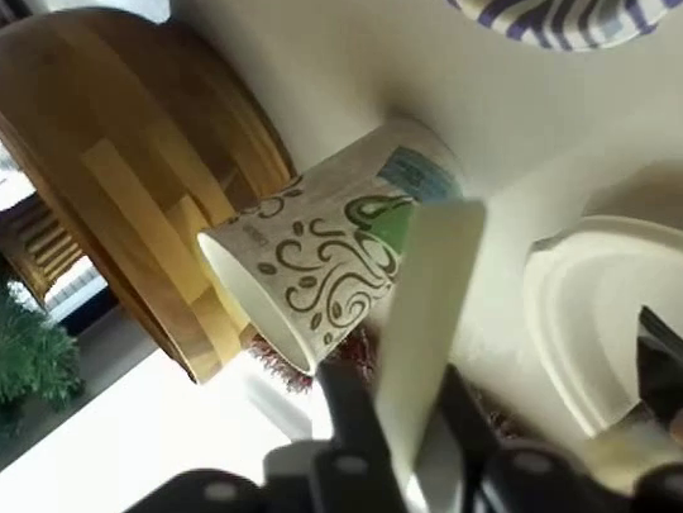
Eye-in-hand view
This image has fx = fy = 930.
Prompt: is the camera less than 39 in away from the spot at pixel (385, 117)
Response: Yes.

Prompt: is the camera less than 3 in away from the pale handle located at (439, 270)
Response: No.

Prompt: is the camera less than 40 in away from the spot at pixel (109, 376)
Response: No.

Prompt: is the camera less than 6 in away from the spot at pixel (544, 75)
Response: No.

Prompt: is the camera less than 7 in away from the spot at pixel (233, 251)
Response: No.

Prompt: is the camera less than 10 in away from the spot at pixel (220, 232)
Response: No.

